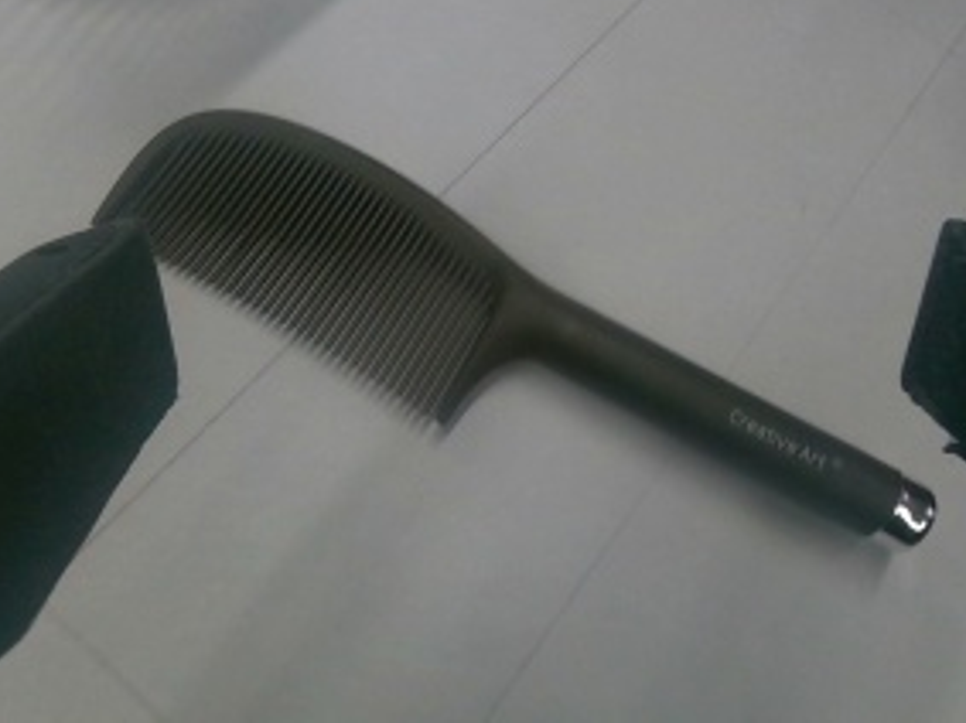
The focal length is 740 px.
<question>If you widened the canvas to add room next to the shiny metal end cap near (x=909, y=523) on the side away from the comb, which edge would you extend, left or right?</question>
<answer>right</answer>
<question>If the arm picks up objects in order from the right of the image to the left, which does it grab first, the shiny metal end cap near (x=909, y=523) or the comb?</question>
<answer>the shiny metal end cap</answer>
